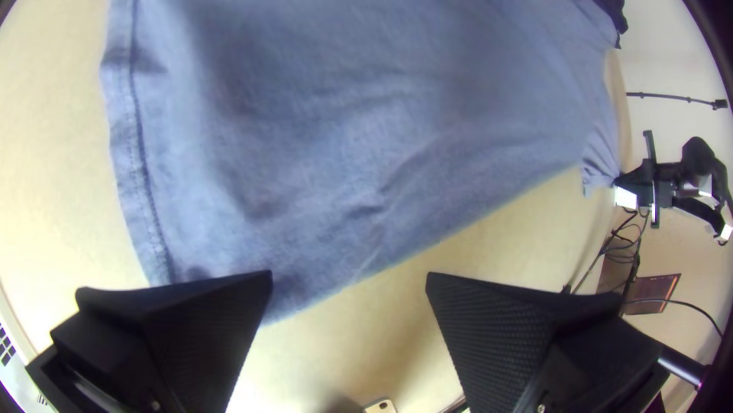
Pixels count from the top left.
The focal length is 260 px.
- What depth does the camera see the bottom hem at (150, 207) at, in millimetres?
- around 111 mm
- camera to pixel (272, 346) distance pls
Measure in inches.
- around 5.8 in
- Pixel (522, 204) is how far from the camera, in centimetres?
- around 20.0 cm
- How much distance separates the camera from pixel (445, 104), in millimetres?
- around 154 mm
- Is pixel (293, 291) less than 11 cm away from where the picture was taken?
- no
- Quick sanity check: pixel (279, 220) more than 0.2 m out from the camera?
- no
